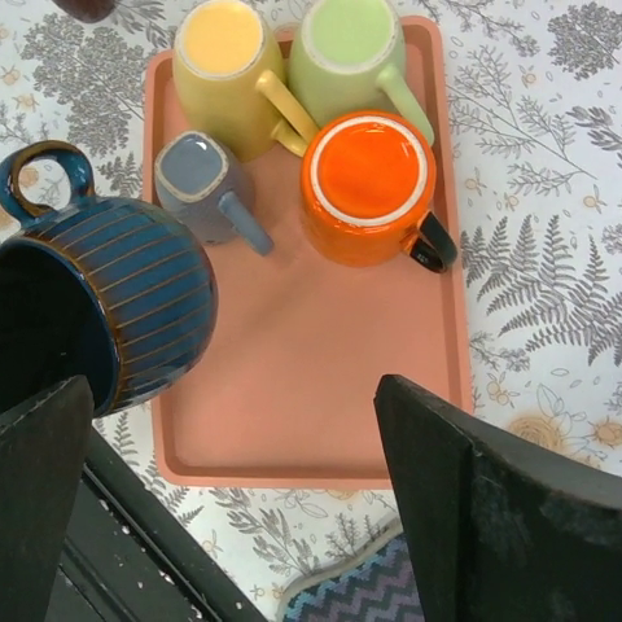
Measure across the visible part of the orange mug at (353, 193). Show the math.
Actual size ≈ 7.8 cm
Edges: (304, 196), (433, 189)
Size in pixels = √((433 - 304)² + (196 - 189)²) = 129 px
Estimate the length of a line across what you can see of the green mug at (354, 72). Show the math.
Actual size ≈ 7.3 cm
Edges: (288, 72), (404, 72)
Size in pixels = 404 - 288 = 116 px
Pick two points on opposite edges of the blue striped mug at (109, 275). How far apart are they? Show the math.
Actual size ≈ 10.5 cm
Edges: (21, 149), (180, 376)
Size in pixels = √((180 - 21)² + (376 - 149)²) = 277 px
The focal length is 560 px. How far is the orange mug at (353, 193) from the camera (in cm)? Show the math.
Depth = focal length · actual size / size in pixels = 560 · 7.8 / 129 = 33.9 cm
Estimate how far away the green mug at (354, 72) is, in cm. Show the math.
Depth = focal length · actual size / size in pixels = 560 · 7.3 / 116 = 35.2 cm
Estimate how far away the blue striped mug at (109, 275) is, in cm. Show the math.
Depth = focal length · actual size / size in pixels = 560 · 10.5 / 277 = 21.2 cm
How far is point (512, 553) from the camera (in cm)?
7.7
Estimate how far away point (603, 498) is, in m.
0.066
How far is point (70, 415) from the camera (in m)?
0.132
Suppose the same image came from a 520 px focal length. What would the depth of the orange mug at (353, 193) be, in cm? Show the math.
Depth = focal length · actual size / size in pixels = 520 · 7.8 / 129 = 31.4 cm
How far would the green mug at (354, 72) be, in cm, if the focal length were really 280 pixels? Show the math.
Depth = focal length · actual size / size in pixels = 280 · 7.3 / 116 = 17.6 cm
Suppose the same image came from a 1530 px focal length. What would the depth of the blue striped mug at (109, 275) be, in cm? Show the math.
Depth = focal length · actual size / size in pixels = 1530 · 10.5 / 277 = 58.0 cm
